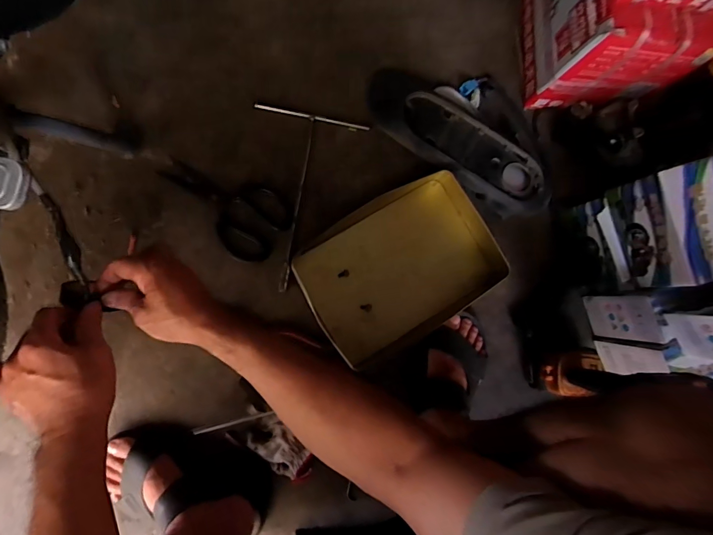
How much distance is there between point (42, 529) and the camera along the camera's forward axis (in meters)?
0.29

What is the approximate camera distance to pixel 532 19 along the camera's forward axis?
0.73 m

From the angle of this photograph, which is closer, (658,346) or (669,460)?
(669,460)

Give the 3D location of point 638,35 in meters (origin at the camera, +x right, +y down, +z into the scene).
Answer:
(0.395, -0.325, 0.555)

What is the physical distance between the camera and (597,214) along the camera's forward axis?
0.67 m

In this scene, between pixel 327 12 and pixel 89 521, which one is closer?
pixel 89 521

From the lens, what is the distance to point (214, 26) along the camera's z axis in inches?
26.95

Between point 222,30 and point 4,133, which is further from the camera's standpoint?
point 222,30

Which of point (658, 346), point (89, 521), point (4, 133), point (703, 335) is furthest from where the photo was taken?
point (658, 346)

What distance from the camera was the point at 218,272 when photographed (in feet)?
2.14

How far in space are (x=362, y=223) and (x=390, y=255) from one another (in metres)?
0.07

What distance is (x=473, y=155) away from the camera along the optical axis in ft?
2.31

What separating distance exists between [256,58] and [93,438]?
1.974 ft

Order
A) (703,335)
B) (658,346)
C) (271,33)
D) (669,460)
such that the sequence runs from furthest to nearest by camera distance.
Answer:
(271,33)
(658,346)
(703,335)
(669,460)

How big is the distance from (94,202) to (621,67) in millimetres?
873

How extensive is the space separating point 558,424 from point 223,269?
0.52 metres

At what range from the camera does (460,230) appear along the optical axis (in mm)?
719

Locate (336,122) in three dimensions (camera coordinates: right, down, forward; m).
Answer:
(-0.034, -0.251, 0.684)

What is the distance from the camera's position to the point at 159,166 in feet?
2.13

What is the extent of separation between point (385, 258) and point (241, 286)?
24.5 centimetres

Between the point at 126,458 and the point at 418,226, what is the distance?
1.906ft

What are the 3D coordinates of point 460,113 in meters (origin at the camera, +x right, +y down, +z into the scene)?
(0.183, -0.271, 0.700)

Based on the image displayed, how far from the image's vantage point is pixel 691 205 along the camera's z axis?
53.1 centimetres
